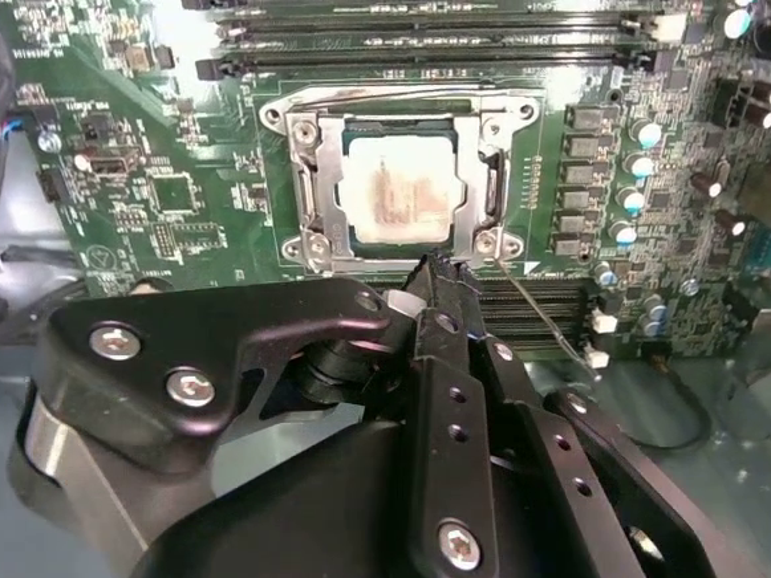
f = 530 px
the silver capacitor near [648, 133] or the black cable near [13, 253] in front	the silver capacitor
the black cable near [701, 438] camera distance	21.3 centimetres
